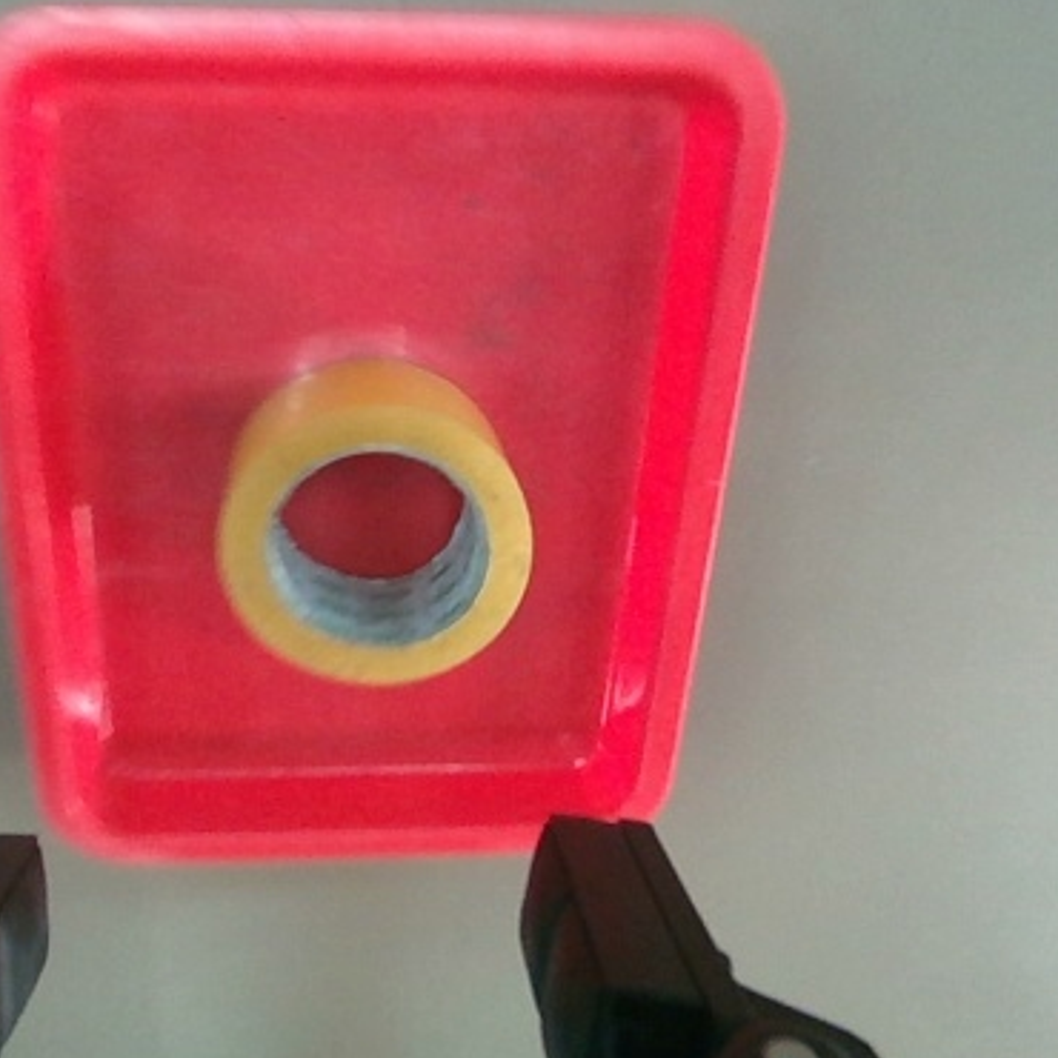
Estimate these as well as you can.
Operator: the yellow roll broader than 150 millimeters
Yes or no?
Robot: No
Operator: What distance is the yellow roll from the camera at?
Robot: Around 417 millimeters
